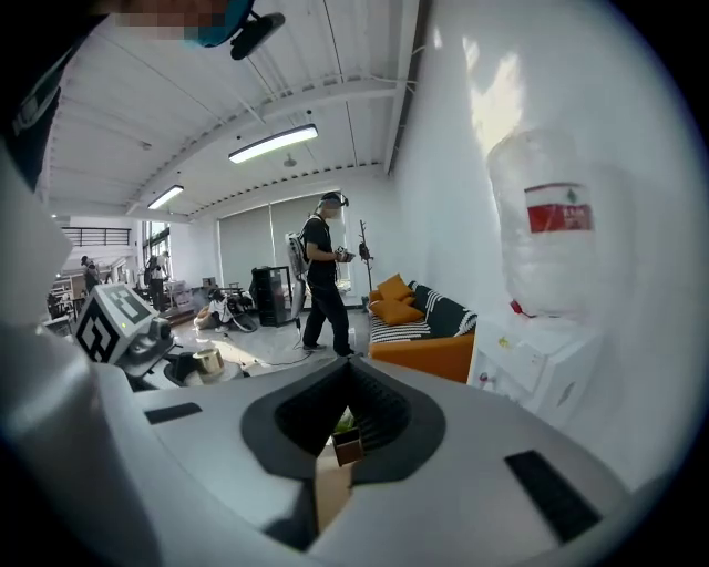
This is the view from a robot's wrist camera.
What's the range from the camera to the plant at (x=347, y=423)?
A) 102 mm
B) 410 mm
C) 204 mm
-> B) 410 mm
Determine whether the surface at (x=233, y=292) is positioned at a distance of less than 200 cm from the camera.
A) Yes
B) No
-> B) No
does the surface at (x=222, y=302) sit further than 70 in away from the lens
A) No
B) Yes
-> B) Yes
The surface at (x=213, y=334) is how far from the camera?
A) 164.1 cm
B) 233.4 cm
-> B) 233.4 cm
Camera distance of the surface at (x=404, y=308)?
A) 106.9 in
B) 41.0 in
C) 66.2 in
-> C) 66.2 in
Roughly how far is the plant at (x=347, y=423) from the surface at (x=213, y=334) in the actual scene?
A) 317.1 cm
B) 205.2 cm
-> A) 317.1 cm
